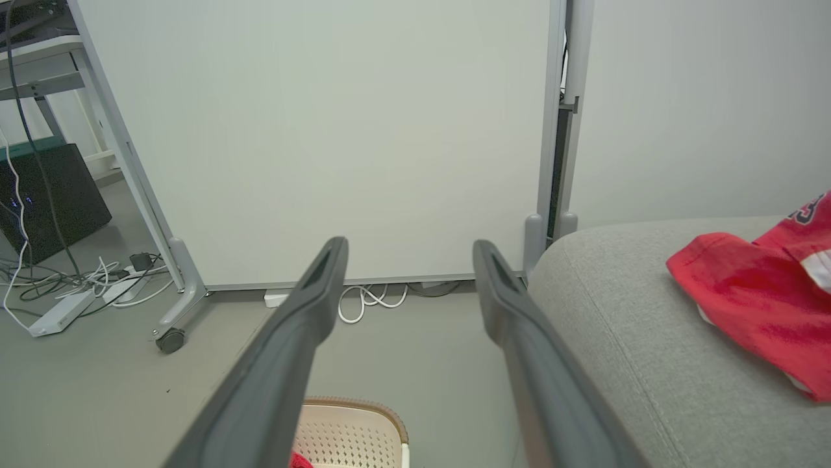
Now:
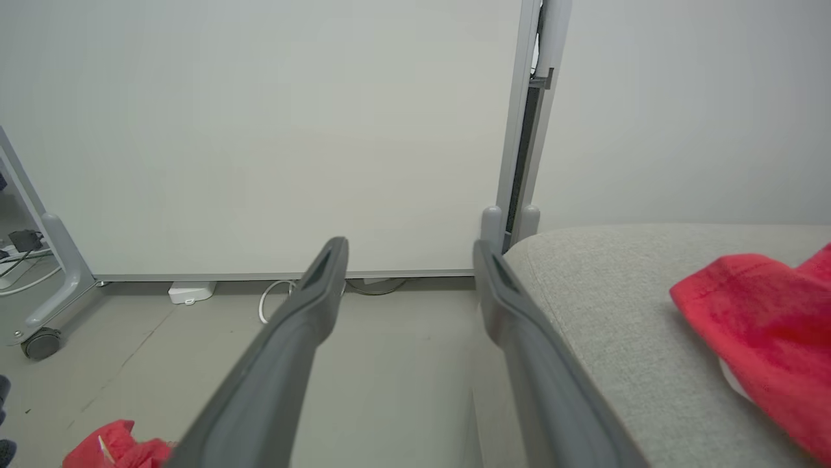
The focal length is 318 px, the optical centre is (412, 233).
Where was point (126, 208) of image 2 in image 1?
[235, 230]
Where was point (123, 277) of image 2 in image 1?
[227, 287]
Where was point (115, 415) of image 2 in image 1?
hidden
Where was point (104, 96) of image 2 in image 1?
[224, 145]
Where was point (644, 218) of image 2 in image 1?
[677, 217]
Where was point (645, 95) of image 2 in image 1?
[664, 110]
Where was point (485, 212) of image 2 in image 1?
[528, 220]
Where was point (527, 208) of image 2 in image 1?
[565, 214]
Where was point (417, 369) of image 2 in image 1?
[475, 356]
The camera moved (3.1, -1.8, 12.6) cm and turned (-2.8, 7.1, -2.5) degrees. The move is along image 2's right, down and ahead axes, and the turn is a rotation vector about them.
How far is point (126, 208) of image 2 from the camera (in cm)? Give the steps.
Same point in image 1: (235, 230)
Lens distortion: too large to triangulate
Estimated depth ≈ 64.8 cm
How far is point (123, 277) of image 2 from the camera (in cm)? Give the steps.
Same point in image 1: (227, 287)
Lens distortion: too large to triangulate
Estimated depth ≈ 74.0 cm
